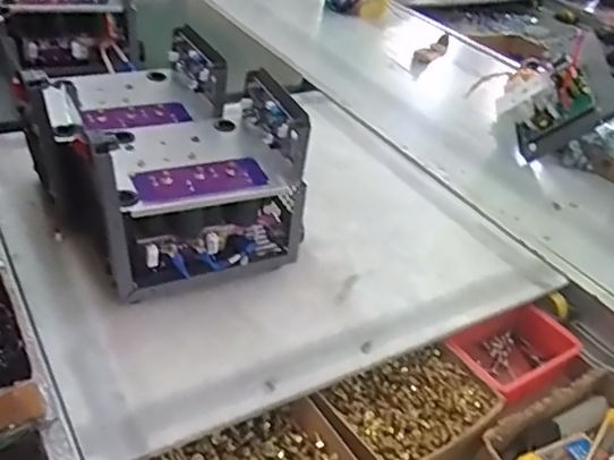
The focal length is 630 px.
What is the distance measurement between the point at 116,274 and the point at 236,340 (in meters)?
0.144

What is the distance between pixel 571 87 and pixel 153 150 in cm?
68.9

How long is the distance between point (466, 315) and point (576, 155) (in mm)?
466

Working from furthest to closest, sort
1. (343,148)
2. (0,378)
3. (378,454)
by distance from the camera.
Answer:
(343,148), (378,454), (0,378)

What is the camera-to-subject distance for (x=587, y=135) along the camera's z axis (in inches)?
40.12

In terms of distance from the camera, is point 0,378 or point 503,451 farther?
point 503,451

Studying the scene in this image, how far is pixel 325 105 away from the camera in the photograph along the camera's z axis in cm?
114.0

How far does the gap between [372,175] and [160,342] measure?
427 mm

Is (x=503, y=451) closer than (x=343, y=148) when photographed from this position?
Yes

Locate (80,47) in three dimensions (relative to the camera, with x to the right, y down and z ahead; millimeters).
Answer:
(-394, -319, 1098)

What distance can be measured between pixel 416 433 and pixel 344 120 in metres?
0.599

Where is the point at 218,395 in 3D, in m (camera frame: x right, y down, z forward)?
(-0.083, 0.154, 0.584)

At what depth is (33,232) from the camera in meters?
0.759

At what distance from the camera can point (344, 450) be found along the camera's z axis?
59.1cm

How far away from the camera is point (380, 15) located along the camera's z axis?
155.1cm

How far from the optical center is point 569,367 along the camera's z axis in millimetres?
720

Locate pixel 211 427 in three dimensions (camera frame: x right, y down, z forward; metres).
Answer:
(-0.086, 0.178, 0.566)

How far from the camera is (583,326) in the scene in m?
0.776

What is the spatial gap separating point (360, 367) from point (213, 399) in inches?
6.24

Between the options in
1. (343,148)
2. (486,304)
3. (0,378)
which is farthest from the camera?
(343,148)

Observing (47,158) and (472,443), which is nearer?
(472,443)

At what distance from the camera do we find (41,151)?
750mm

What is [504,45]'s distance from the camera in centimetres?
168.4
